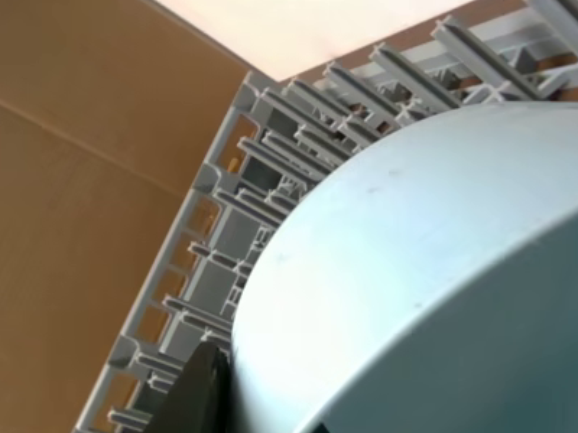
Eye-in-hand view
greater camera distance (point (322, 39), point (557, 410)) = point (322, 39)
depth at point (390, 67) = 11.8 inches
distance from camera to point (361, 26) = 20.0 inches
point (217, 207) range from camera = 18.8 inches
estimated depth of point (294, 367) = 2.4 inches
